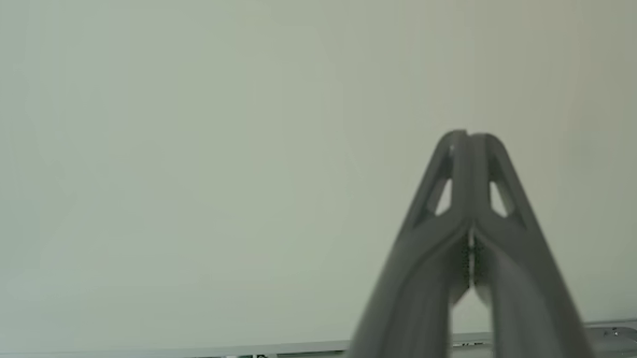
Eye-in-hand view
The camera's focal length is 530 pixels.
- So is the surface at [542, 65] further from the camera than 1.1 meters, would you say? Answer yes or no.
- no
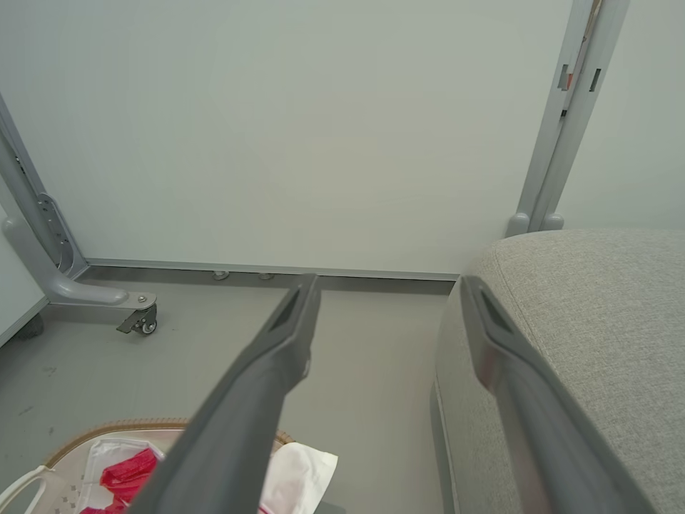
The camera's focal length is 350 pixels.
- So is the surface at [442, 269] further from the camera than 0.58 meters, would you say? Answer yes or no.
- yes
